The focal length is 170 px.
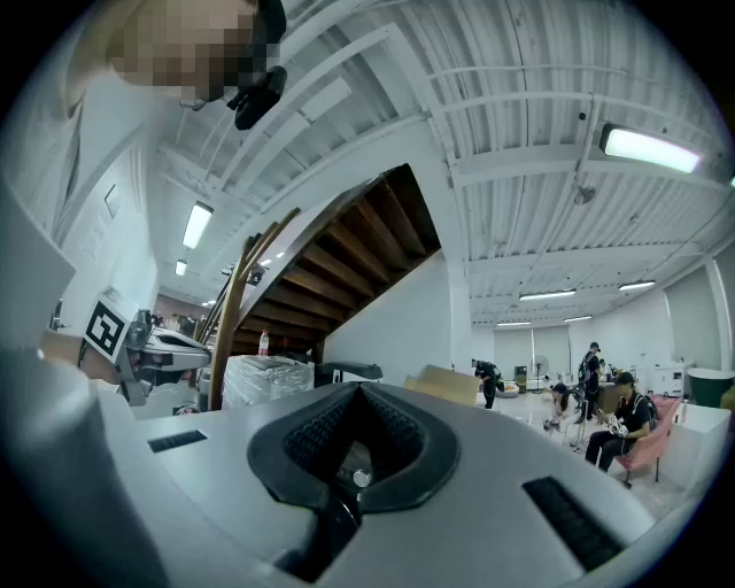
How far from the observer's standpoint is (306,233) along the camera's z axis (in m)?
1.26

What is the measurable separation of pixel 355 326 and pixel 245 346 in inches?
56.68

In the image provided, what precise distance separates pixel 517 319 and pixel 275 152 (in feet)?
18.56

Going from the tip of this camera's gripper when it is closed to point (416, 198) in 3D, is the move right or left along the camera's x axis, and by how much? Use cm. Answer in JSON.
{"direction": "right", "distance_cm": 44.8}

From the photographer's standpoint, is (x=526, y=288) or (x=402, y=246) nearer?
(x=402, y=246)

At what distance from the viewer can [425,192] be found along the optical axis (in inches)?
43.99

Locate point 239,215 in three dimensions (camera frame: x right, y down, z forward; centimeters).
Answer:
(-148.1, -94.9, 165.2)

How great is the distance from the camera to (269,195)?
1.44 m

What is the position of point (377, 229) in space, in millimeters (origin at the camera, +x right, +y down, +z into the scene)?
(97, -576, 1422)

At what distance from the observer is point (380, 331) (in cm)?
212.5

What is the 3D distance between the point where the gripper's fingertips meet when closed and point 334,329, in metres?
2.39

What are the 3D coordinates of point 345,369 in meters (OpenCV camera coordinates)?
(-0.208, 0.730, 1.643)

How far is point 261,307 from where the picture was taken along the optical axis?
1581 mm

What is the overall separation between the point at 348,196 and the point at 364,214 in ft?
0.62

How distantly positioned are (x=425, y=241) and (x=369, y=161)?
1.26 metres

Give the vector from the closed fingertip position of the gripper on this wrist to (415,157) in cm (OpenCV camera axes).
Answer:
(30.7, -89.7, 76.2)

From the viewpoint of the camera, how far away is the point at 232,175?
985 millimetres

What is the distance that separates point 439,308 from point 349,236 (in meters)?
1.26

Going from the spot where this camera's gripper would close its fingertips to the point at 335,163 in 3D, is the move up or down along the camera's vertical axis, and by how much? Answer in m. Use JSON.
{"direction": "up", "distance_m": 0.907}

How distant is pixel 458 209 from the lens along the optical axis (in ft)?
3.96

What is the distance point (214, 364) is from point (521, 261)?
13.209 ft

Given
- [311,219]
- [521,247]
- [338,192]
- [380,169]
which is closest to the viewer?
[380,169]

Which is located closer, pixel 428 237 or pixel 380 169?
pixel 380 169

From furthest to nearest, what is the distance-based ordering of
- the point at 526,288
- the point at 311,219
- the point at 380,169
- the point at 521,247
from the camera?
1. the point at 526,288
2. the point at 521,247
3. the point at 311,219
4. the point at 380,169

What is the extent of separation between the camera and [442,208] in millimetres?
1239

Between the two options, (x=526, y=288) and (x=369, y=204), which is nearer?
(x=369, y=204)

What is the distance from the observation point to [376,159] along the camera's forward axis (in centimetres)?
90.3
